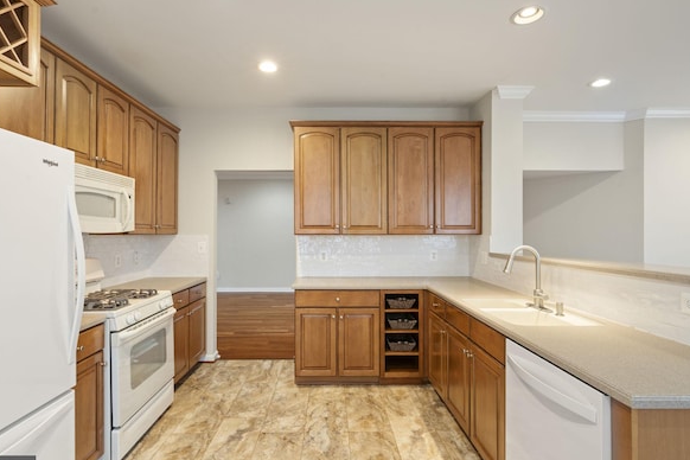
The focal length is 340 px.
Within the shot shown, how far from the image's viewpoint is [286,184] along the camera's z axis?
698 centimetres

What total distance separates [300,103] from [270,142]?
19.7 inches

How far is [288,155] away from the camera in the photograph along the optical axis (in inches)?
140

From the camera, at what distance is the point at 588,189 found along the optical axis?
412cm

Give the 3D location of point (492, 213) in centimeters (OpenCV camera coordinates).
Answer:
(131, -14, 312)

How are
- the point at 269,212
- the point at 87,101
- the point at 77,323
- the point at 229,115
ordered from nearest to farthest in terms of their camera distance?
the point at 77,323 → the point at 87,101 → the point at 229,115 → the point at 269,212

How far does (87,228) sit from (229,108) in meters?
1.98

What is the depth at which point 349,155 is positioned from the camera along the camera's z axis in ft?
10.6

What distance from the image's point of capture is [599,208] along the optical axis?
4.04m

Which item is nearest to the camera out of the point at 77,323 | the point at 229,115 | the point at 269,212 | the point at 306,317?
the point at 77,323

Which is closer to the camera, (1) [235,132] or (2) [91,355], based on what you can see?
(2) [91,355]

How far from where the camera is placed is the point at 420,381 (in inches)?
119

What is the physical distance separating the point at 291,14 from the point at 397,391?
9.43 ft

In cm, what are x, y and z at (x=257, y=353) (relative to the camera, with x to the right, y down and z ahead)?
(-97, 137, 375)

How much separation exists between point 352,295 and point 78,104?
2.37 meters

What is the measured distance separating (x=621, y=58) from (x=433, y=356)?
261 cm

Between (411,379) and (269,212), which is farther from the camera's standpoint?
(269,212)

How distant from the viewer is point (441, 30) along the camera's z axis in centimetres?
213

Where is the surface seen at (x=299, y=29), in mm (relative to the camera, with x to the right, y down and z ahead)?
(-284, -1233, 2094)

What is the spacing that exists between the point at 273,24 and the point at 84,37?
4.11 feet

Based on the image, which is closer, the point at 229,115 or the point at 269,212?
the point at 229,115

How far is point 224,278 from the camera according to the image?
695 centimetres

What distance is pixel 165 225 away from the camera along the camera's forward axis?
10.5 ft
